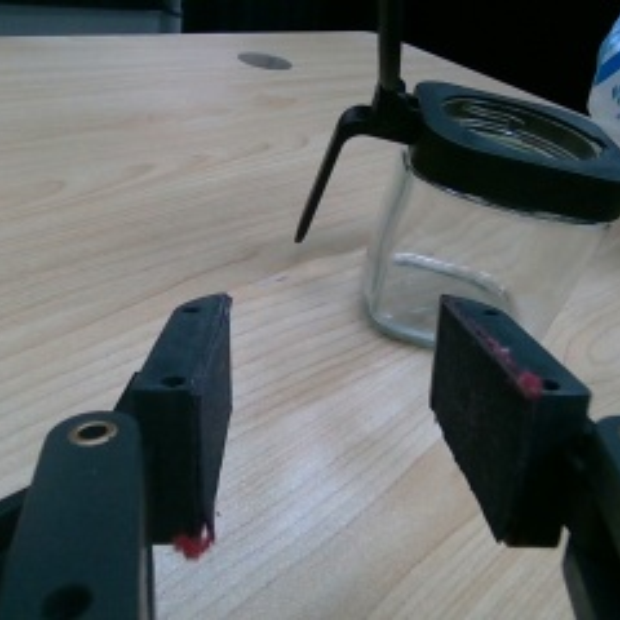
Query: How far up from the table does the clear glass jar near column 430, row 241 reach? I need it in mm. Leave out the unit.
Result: 63
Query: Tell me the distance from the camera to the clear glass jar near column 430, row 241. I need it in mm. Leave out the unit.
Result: 196
